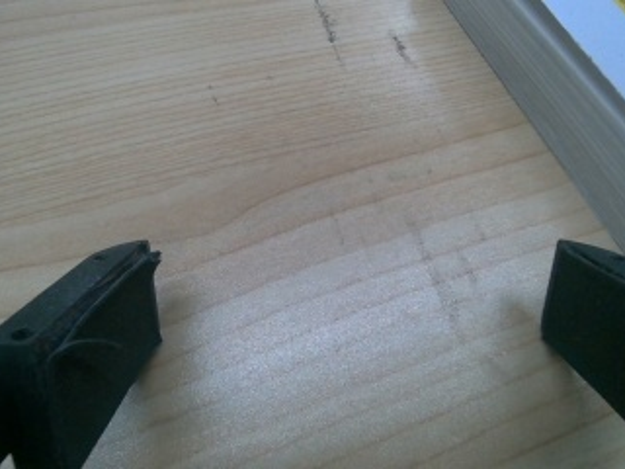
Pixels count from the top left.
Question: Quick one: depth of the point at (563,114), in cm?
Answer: 11.5 cm

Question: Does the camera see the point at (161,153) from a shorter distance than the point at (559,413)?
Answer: No

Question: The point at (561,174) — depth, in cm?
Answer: 11.9 cm

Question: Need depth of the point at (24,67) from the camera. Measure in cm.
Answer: 13.5 cm

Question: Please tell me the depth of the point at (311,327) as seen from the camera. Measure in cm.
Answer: 9.9 cm

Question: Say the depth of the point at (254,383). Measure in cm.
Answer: 9.4 cm

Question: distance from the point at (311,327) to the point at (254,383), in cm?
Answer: 1.8 cm

